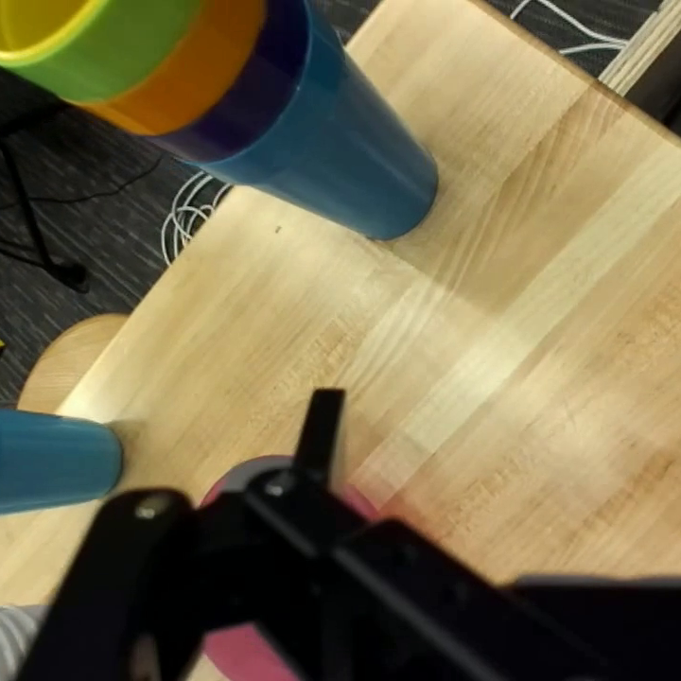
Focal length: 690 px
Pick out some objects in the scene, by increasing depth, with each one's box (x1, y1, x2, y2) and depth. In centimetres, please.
1. wooden stool: [18, 314, 128, 413], 136.0 cm
2. white cable: [160, 171, 232, 266], 186.3 cm

